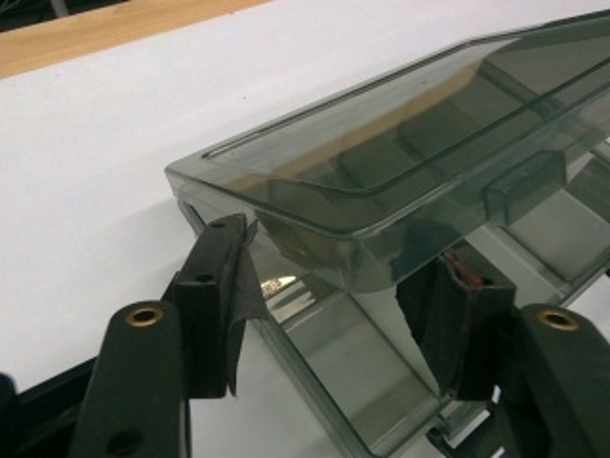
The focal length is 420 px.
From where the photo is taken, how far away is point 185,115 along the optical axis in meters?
0.26

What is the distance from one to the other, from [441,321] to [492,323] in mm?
11

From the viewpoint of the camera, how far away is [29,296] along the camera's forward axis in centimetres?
18.4

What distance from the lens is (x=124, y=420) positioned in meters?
0.05

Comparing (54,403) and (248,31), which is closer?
(54,403)

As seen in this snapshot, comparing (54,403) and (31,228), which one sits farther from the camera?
(31,228)

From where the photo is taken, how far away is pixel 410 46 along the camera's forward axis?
0.33 metres

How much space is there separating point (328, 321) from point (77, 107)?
0.684 ft

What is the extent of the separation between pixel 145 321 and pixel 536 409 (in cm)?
6.5

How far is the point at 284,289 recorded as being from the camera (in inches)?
7.81

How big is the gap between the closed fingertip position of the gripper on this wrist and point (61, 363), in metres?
0.13

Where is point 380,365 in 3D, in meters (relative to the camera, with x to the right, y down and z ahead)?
(0.032, 0.059, 0.181)

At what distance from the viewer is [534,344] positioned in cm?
6.6

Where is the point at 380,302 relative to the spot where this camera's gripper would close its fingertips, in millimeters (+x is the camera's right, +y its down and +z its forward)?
(31, 27, 83)

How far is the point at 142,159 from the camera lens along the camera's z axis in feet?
0.78

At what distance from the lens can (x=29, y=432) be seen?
5.9cm

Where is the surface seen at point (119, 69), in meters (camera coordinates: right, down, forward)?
(-0.130, -0.112, 0.283)

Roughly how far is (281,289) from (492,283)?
13.2 cm

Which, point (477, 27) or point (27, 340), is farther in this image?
point (477, 27)

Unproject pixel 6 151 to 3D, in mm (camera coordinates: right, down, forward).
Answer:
(-174, -45, 231)

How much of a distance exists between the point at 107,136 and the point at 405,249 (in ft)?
0.73

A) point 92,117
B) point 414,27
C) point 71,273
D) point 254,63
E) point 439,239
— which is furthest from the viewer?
point 414,27

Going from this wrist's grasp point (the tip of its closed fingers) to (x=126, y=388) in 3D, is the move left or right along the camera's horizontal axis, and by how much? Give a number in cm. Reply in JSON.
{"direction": "left", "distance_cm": 2.7}

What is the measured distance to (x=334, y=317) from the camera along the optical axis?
0.629 ft

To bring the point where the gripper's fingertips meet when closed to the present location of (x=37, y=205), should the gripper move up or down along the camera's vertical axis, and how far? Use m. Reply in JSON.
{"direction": "up", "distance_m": 0.020}

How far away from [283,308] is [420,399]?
70 millimetres

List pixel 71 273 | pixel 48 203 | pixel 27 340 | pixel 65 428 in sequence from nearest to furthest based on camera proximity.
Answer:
pixel 65 428, pixel 27 340, pixel 71 273, pixel 48 203
